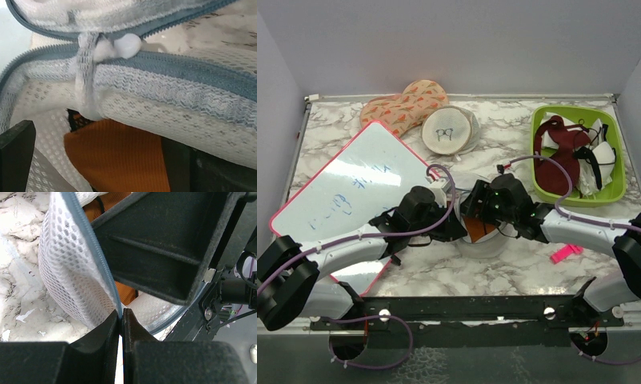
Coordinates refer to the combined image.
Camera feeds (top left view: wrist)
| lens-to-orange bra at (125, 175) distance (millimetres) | 156 |
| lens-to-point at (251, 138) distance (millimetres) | 82 |
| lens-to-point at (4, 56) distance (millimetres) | 239 |
